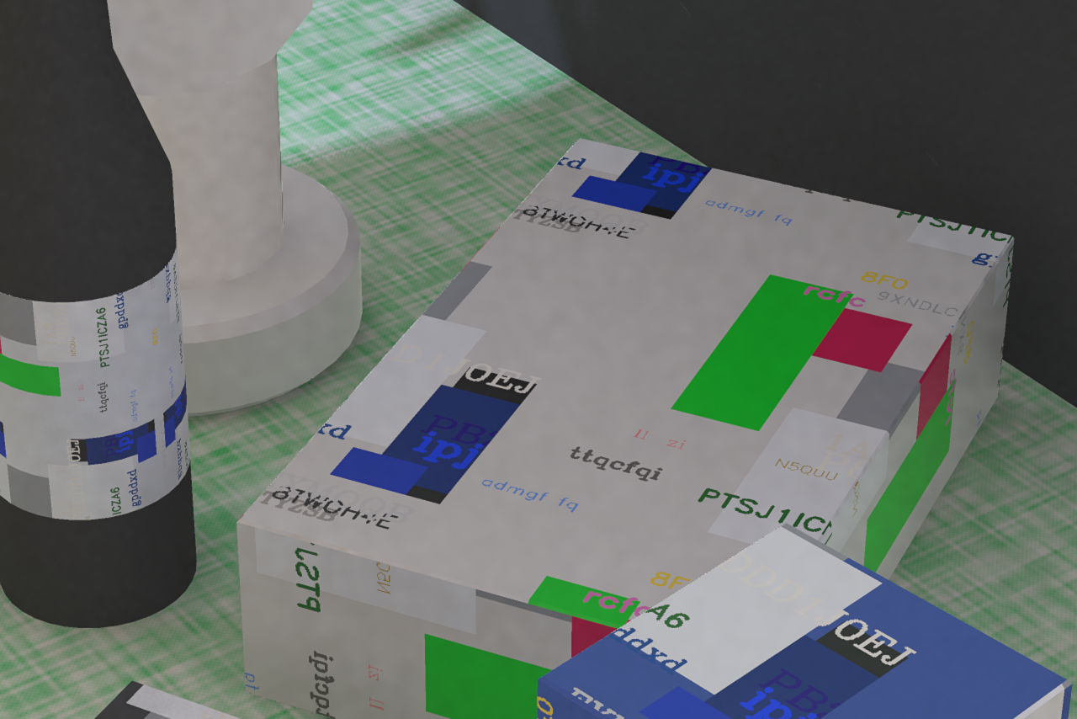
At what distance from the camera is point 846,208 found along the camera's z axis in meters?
1.069

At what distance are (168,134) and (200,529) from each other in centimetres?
12.6

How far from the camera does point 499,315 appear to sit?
1.014 meters

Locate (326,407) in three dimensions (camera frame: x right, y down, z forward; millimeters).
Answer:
(-70, 16, 1083)

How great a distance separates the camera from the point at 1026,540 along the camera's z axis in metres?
1.024

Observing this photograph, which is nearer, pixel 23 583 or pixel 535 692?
pixel 535 692

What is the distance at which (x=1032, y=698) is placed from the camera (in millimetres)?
638

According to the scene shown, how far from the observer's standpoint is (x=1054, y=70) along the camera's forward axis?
3.410 ft

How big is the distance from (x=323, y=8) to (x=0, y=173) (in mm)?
425

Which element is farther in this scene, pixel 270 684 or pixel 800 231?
pixel 800 231

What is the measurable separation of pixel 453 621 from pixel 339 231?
0.234 metres

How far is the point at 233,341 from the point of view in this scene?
1062mm

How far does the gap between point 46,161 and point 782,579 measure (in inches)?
12.36

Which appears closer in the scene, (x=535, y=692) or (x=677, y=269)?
(x=535, y=692)

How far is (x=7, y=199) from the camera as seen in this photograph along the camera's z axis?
2.981 feet

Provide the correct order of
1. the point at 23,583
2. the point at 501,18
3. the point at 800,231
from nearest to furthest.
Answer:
the point at 23,583, the point at 800,231, the point at 501,18

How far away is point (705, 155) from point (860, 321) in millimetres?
216

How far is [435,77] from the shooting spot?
4.173 feet

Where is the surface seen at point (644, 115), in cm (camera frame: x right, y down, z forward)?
(4.0, -9.2, 124.0)

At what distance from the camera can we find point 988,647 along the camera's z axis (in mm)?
651

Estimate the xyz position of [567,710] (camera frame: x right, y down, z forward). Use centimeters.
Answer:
(0.6, 6.8, 64.0)

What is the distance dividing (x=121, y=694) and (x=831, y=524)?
0.666 ft

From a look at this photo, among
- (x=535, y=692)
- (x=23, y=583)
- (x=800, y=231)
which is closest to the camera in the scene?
(x=535, y=692)
